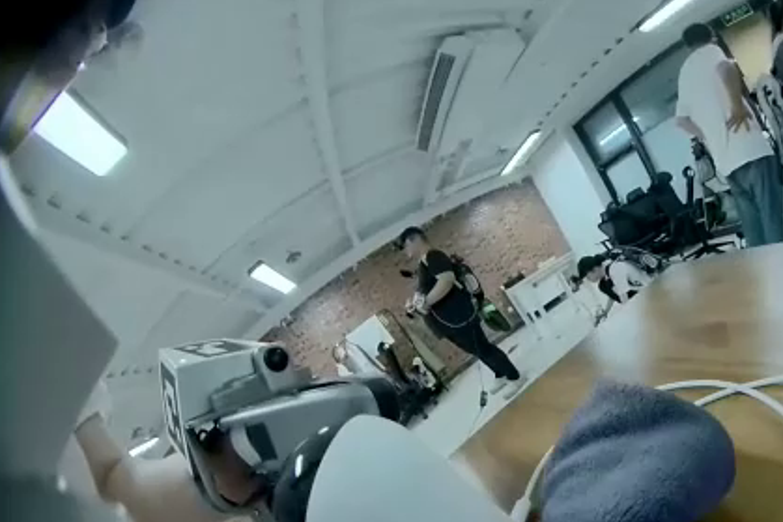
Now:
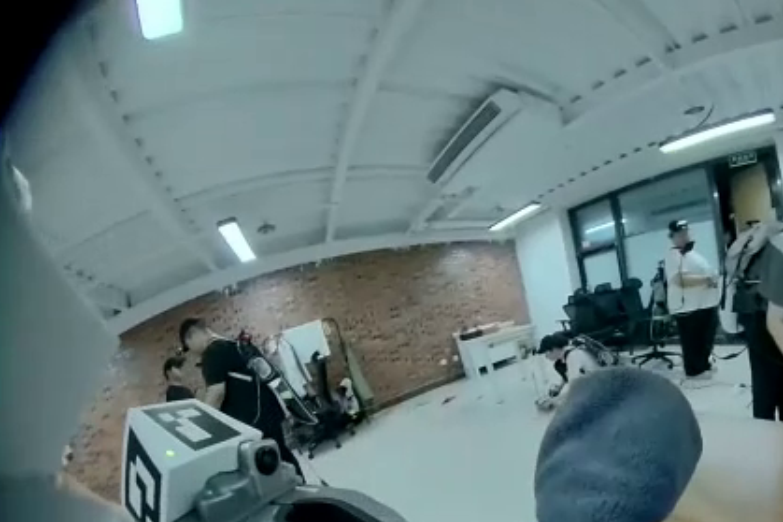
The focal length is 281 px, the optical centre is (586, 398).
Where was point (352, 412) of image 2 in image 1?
[430, 385]
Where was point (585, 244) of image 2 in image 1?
[603, 155]
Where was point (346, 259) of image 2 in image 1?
[378, 253]
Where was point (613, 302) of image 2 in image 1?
[650, 206]
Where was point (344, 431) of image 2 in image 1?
[429, 403]
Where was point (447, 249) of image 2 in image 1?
[469, 209]
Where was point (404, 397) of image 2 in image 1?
[473, 359]
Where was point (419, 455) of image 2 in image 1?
[494, 404]
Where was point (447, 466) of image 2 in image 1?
hidden
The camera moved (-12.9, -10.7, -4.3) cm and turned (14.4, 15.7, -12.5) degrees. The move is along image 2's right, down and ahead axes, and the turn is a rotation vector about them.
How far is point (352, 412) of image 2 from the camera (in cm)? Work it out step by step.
In image 1: (430, 385)
Lens distortion: too large to triangulate
Depth ≈ 319.4 cm
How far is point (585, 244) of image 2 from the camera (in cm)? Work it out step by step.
In image 1: (603, 155)
Lens distortion: too large to triangulate
Depth ≈ 470.6 cm
